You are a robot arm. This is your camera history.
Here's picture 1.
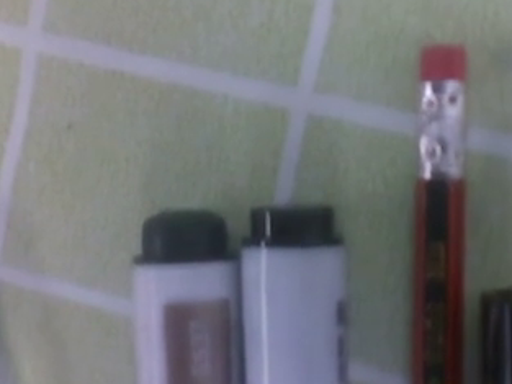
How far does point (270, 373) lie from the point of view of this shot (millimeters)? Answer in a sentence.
It's about 152 millimetres away.
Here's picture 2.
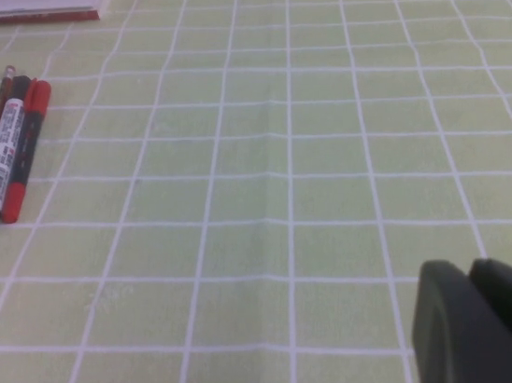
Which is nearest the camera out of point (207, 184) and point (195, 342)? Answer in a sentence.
Point (195, 342) sits closer.
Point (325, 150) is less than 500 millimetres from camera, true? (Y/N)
Y
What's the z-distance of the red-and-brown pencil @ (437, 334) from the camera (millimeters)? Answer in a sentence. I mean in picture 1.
It's 150 millimetres away.
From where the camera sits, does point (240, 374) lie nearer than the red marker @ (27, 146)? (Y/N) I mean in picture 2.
Y
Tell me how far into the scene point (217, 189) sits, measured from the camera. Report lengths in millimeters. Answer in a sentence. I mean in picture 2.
The depth is 334 millimetres.
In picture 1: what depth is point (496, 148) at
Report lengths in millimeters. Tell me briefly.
152 millimetres from the camera.
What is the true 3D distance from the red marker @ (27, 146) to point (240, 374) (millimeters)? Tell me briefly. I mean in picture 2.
Around 214 millimetres, point to point.
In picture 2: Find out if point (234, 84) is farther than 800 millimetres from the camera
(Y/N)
N
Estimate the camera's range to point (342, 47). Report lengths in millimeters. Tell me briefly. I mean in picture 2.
454 millimetres.
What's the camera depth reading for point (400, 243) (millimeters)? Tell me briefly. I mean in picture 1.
About 158 millimetres.
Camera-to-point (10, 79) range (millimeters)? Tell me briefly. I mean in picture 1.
Looks like 181 millimetres.
